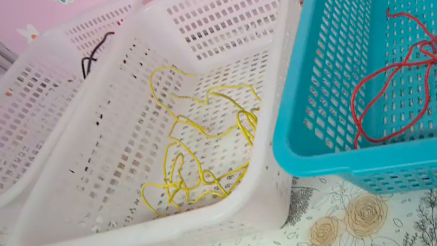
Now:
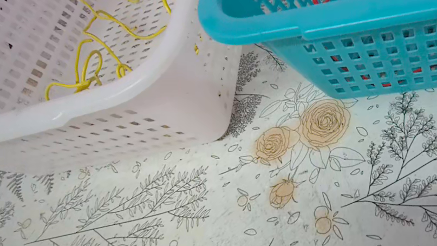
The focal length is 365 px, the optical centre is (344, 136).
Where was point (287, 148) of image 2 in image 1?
[336, 236]
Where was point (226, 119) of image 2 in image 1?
[285, 211]
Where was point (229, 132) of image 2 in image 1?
[288, 221]
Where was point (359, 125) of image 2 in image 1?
[395, 217]
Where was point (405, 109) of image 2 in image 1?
[433, 203]
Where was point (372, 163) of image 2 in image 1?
out of view
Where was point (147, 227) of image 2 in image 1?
out of view
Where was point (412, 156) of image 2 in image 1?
out of view
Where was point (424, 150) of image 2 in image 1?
out of view
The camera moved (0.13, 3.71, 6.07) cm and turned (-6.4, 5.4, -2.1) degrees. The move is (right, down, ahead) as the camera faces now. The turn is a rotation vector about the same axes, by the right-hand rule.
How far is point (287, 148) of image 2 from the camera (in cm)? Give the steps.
Same point in image 1: (336, 236)
Lens distortion: small, but non-square pixels can throw off triangulation
Depth by eye ≈ 26.1 cm
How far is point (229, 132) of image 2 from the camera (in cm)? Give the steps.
Same point in image 1: (288, 221)
Lens distortion: small, but non-square pixels can throw off triangulation
Depth by eye ≈ 28.5 cm
